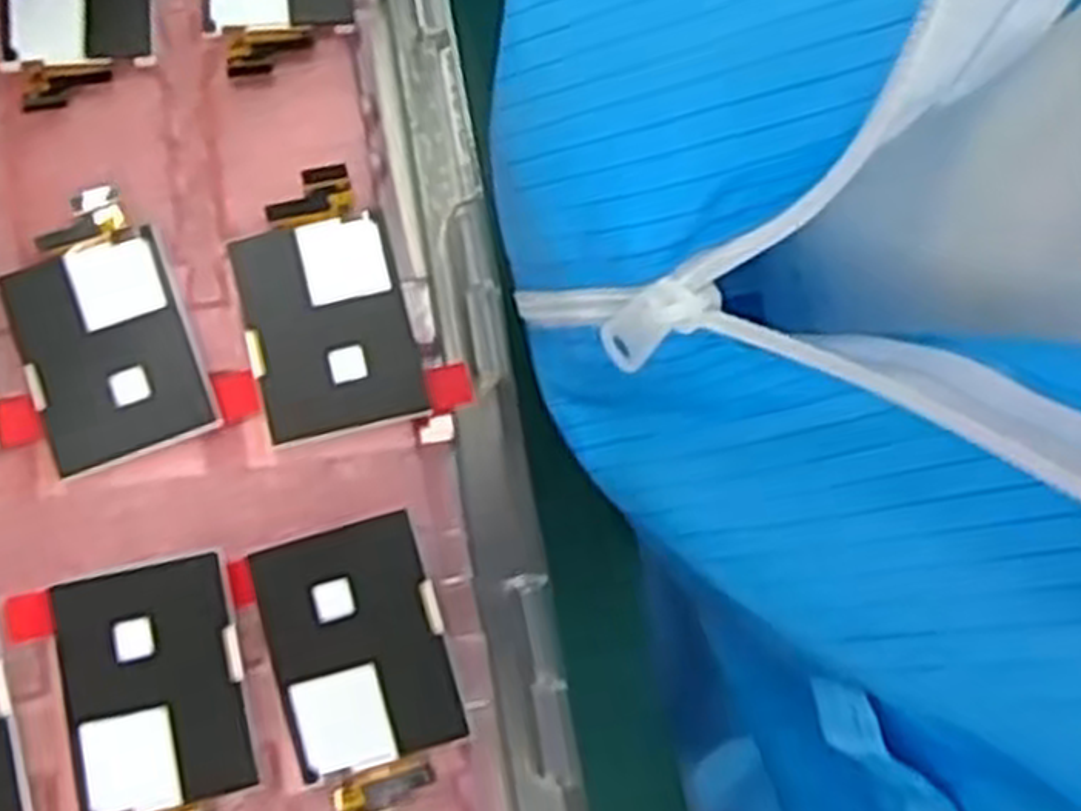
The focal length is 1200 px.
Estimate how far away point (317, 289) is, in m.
0.257
